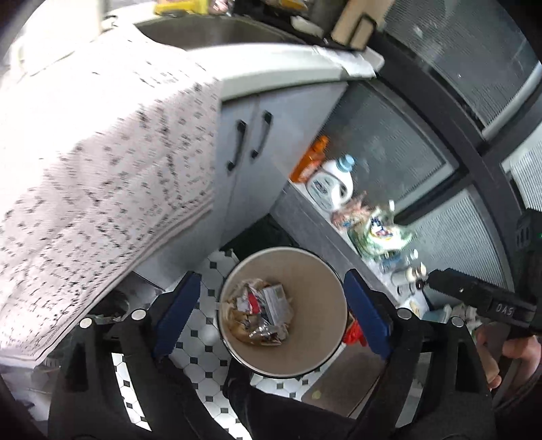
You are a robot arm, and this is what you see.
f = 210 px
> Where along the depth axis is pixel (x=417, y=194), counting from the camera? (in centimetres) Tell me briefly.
61.4 centimeters from the camera.
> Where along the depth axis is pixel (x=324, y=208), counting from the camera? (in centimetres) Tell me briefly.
85.4 centimeters from the camera.
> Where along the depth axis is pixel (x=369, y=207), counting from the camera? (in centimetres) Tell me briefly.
74.3 centimeters from the camera.
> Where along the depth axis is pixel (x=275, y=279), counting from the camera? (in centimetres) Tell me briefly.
51.8 centimeters from the camera.
